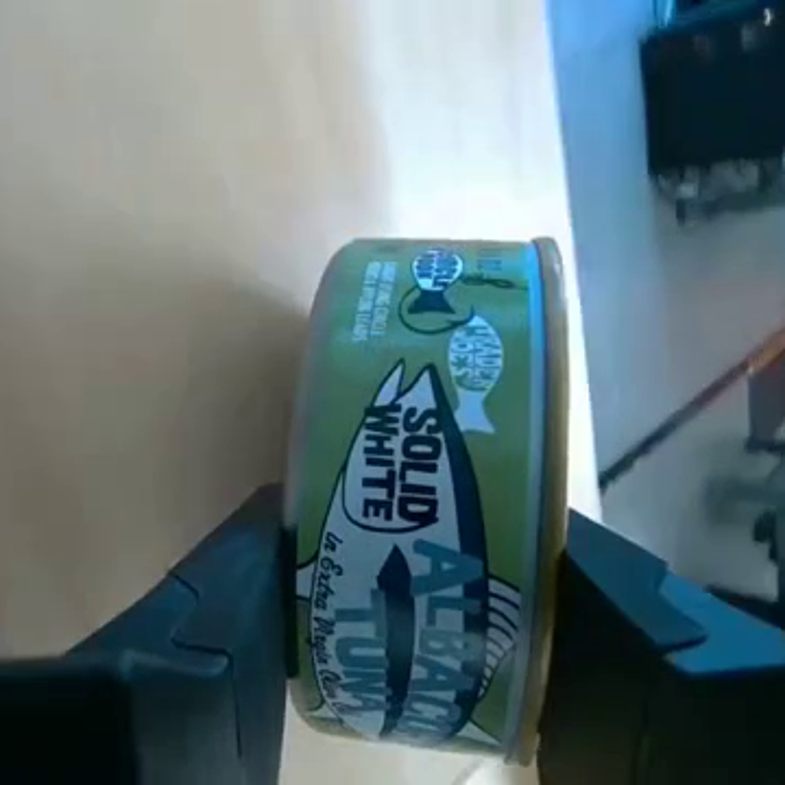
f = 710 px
width of the teal tin located at (426, 456) in scene - 3.2 centimeters
camera-to-teal tin located at (426, 456) distance - 8.1 centimeters
the teal tin located at (426, 456) tip-to-tip length - 6.7 centimeters
